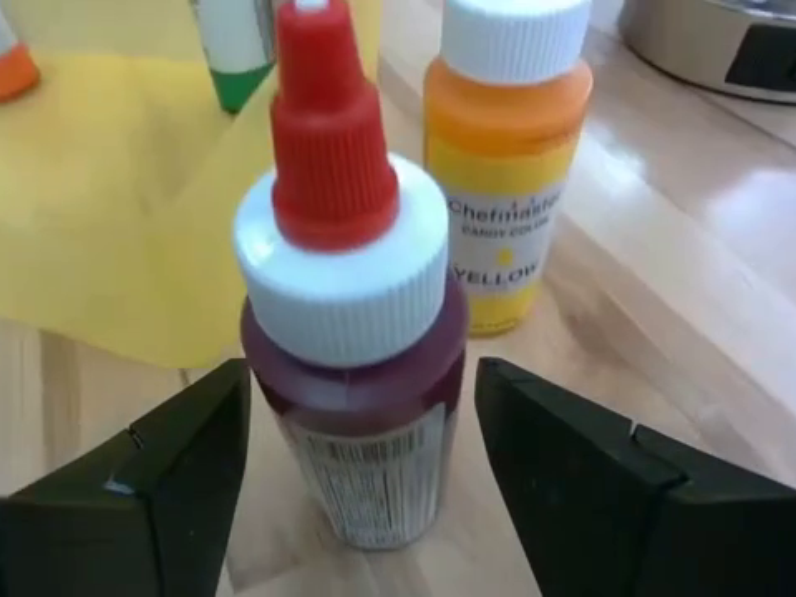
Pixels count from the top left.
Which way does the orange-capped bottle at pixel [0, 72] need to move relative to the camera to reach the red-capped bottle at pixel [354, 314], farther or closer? Closer
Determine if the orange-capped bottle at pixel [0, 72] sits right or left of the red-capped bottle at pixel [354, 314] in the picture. Left
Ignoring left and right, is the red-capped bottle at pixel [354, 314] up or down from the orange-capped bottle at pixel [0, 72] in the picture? Down
